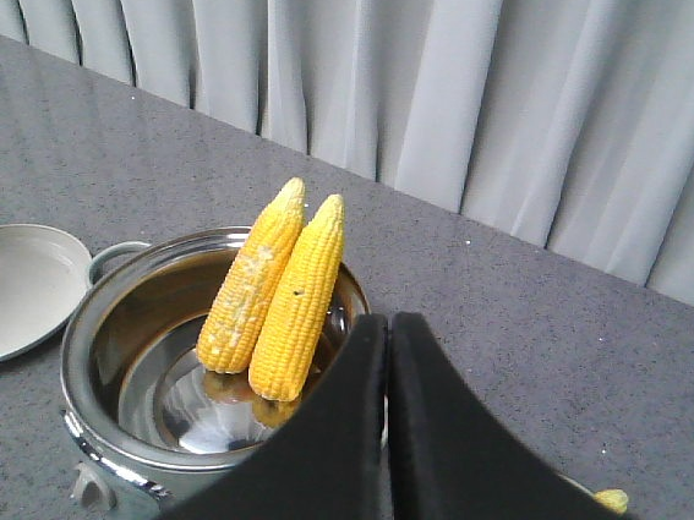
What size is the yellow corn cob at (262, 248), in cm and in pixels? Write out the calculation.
True span ≈ 17.7 cm
Endpoints: (215, 370), (290, 180)
Span in pixels = √((290 - 215)² + (370 - 180)²) = 204 px
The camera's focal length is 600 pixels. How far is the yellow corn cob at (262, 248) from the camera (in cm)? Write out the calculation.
Depth = focal length · true span / span in pixels = 600 · 17.7 / 204 = 52.1 cm
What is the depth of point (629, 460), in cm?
56.8
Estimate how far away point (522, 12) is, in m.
0.654
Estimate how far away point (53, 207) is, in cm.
76.8
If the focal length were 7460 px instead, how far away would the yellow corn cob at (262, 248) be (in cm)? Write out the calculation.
Depth = focal length · true span / span in pixels = 7460 · 17.7 / 204 = 647.3 cm
